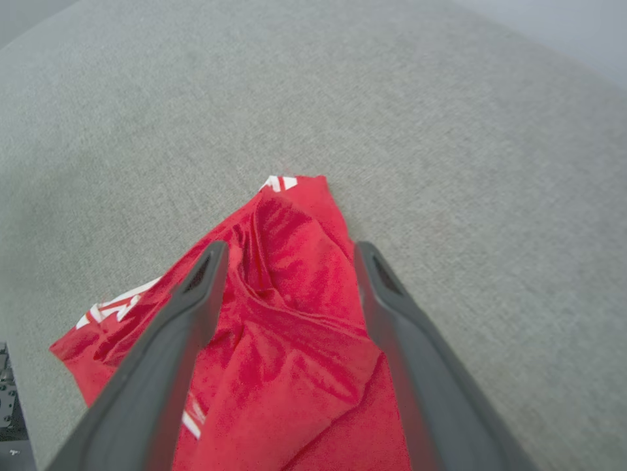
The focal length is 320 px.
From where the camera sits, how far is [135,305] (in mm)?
188

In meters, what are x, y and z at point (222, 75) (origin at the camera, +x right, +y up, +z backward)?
(-0.082, 0.143, -0.277)

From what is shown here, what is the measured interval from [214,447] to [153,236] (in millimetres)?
137

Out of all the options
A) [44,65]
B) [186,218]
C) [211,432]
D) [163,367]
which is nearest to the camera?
[163,367]

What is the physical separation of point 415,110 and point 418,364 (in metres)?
0.22

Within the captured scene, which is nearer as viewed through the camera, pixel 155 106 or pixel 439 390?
pixel 439 390

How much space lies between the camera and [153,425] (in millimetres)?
54

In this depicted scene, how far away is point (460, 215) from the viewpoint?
0.20 m

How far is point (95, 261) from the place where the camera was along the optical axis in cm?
21.1

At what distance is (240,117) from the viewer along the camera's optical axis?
25.1cm

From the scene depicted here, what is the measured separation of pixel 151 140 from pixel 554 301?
0.29 metres

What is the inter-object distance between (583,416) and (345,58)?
0.29 metres

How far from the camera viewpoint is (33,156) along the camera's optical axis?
0.867 ft

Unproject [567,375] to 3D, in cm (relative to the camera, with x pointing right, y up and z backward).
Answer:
(12.0, -6.6, -15.7)

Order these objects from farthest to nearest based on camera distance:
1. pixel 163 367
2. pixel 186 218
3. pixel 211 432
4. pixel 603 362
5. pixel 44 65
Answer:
pixel 44 65 → pixel 186 218 → pixel 603 362 → pixel 211 432 → pixel 163 367

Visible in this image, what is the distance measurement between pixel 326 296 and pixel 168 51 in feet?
0.97

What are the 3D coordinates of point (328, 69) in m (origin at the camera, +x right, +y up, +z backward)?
(0.013, 0.141, -0.272)

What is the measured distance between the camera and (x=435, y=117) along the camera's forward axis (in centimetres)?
23.9

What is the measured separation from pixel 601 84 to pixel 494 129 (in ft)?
0.36

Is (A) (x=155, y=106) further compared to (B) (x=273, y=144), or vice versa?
(A) (x=155, y=106)

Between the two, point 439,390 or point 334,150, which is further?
point 334,150

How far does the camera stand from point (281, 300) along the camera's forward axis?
0.16 meters

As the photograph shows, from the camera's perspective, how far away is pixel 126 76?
0.954 ft
